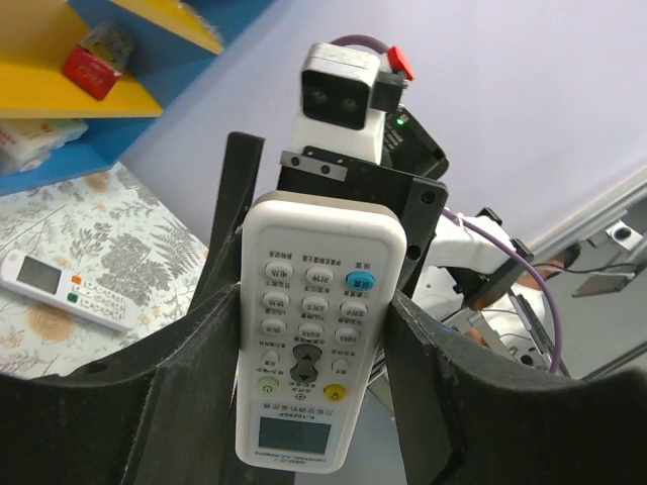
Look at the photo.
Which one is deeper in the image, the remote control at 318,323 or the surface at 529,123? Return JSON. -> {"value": "surface at 529,123"}
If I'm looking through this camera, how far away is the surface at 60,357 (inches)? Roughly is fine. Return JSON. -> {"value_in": 15}
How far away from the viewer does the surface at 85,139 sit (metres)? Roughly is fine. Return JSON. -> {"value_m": 0.63}
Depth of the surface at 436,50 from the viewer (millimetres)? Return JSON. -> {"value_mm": 684}
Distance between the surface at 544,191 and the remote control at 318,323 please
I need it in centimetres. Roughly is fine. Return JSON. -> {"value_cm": 81}
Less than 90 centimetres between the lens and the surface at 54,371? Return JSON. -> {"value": true}
